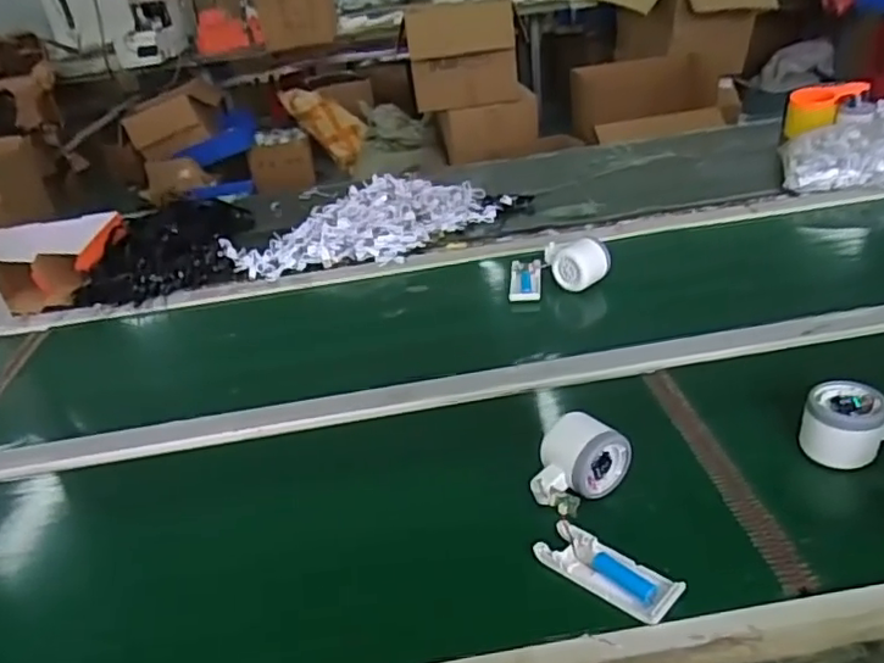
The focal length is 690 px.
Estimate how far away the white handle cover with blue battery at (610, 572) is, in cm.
50.2
